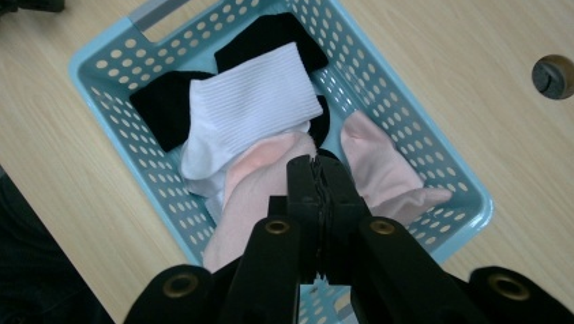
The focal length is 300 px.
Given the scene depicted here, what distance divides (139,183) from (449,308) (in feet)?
0.737

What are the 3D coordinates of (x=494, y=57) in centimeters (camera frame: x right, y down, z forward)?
(22.0, -11.1, 31.2)

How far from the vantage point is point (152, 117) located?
0.302 meters

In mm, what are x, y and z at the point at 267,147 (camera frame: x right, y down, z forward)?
(-17, -13, 263)

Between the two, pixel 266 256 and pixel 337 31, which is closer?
pixel 266 256

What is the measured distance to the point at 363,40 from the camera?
0.234m

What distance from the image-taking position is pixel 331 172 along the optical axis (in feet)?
0.314

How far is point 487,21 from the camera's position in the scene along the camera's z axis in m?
0.316

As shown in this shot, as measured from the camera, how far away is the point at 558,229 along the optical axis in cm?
29.6

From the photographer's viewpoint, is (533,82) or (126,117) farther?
(533,82)

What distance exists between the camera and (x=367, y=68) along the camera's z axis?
0.826 feet

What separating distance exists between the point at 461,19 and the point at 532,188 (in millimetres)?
192

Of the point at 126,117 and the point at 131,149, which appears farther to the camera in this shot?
the point at 126,117

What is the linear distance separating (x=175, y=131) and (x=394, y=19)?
26.1 centimetres

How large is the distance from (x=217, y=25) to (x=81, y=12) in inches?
6.43

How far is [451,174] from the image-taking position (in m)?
0.237

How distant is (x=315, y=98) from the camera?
273 mm
